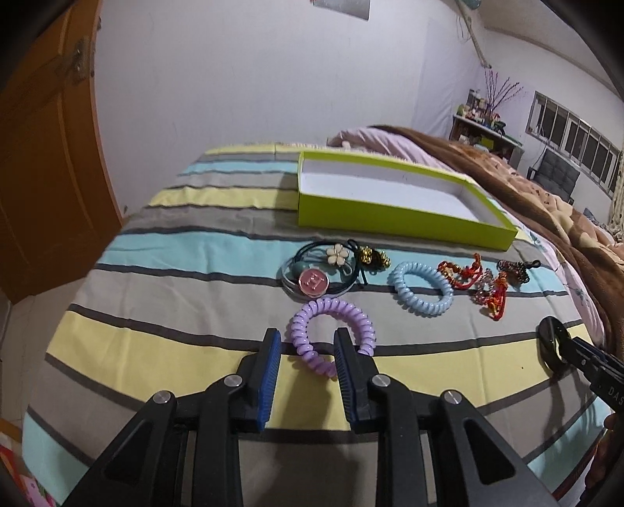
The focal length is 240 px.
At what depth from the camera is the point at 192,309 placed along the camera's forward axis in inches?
5.78

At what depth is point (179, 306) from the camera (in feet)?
0.481

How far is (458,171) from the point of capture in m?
0.582

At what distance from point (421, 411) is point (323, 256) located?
5.79 inches

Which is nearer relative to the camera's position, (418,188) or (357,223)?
(357,223)

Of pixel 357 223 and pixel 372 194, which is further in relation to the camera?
pixel 372 194

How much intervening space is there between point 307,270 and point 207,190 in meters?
0.190

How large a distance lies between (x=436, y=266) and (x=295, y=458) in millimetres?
193

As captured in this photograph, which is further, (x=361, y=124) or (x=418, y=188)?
(x=361, y=124)

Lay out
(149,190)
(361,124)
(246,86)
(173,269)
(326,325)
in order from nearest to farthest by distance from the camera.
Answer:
(326,325) < (173,269) < (246,86) < (149,190) < (361,124)

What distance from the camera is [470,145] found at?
5.717 ft

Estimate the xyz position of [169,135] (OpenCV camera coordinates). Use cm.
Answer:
(-68.3, -66.9, 88.1)

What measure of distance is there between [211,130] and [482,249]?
1234 mm

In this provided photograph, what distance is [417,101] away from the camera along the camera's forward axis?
142.1cm

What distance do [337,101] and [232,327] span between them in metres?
1.510

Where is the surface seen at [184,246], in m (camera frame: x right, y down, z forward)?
(-0.110, -0.023, 0.189)

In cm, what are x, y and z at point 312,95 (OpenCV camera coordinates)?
(1.7, -100.3, 109.1)

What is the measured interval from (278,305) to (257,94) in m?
1.253

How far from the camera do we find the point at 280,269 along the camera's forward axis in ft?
0.596

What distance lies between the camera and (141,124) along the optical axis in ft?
2.496

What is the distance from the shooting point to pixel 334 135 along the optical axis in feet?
4.412

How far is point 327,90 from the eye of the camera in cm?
110.3

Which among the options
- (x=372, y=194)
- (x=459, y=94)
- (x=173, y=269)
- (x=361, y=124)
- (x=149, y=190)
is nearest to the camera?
(x=173, y=269)
